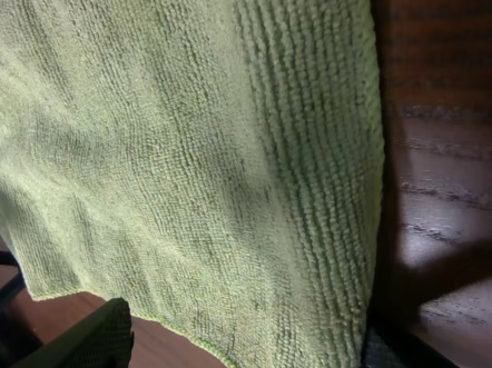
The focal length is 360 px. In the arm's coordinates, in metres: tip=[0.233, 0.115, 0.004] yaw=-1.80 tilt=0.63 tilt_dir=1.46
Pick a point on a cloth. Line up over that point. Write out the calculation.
Cloth: at (160, 119)
Spot straight below the gripper: (263, 298)
Offset right in the picture ≈ -0.045 m
Offset up in the picture ≈ 0.043 m
Picture right, in the arm's axes = (cos(yaw), sin(yaw)) = (cos(-1.80), sin(-1.80)) = (-0.227, -0.974)
Picture up, in the arm's axes = (-sin(yaw), cos(yaw)) = (0.974, -0.227)
Move = offset right × picture right + offset up × picture up = -0.045 × (-0.227, -0.974) + 0.043 × (0.974, -0.227) = (0.052, 0.034) m
New position = tip + move = (0.233, 0.115) + (0.052, 0.034) = (0.285, 0.149) m
Distance to move = √(0.052² + 0.034²) = 0.062 m
Lined up already (within 0.02 m)? 0.062 ≥ 0.02, so no
